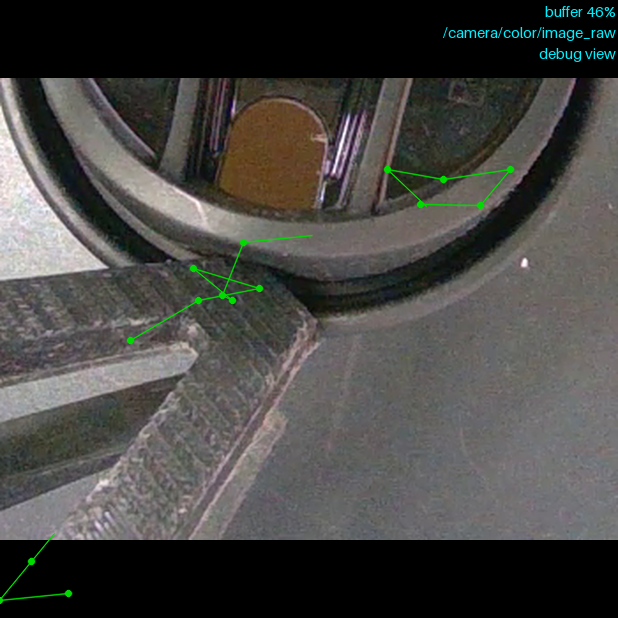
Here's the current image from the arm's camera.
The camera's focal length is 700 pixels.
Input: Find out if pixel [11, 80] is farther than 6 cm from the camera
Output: Yep.
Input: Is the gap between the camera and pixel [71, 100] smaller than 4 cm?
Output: Nope.
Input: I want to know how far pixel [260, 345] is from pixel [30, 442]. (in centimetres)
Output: 5.6
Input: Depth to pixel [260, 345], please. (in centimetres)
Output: 8.0
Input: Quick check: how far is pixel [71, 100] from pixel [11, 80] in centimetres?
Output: 1.9
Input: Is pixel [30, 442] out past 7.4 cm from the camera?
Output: Yep.
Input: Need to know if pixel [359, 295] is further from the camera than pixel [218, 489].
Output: Yep.
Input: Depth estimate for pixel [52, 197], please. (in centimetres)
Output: 9.6
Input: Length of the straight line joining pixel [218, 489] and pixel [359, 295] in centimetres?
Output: 3.7
